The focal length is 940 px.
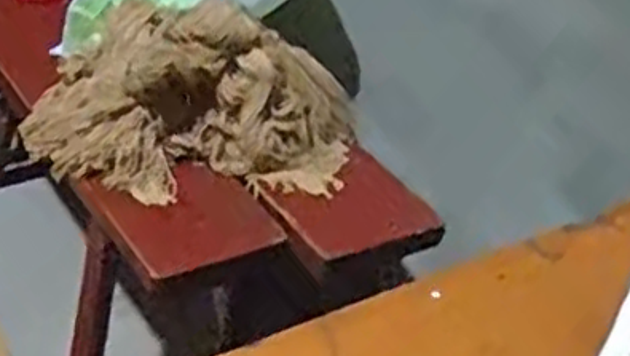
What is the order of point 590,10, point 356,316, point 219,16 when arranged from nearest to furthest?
point 356,316, point 219,16, point 590,10

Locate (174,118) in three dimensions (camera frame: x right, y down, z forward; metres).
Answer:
(-0.152, -0.064, 1.011)

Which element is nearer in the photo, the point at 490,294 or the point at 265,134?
the point at 490,294

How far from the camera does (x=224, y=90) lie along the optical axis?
1.010m

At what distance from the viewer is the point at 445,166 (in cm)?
118.9

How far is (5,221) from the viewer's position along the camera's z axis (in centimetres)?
179.8

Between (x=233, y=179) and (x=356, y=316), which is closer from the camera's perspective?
(x=356, y=316)

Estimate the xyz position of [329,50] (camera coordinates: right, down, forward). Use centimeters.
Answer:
(1.7, -16.1, 120.6)

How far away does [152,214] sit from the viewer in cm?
97.7

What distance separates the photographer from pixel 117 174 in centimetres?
99.0

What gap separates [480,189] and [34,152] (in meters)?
0.539

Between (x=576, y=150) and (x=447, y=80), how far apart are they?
0.172 m

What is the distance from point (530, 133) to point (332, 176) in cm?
25.6

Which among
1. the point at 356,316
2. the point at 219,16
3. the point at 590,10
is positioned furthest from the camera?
the point at 590,10

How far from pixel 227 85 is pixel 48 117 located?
7.76 inches

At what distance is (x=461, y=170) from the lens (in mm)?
1182

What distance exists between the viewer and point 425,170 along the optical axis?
1.198 m

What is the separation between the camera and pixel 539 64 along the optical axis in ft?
3.642

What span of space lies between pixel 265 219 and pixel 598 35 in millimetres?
430

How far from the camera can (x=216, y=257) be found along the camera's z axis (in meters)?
0.945

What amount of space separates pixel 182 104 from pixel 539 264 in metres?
0.482

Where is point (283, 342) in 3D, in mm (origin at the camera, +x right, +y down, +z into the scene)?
(-19, 97, 553)

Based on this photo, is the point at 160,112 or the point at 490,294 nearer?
the point at 490,294
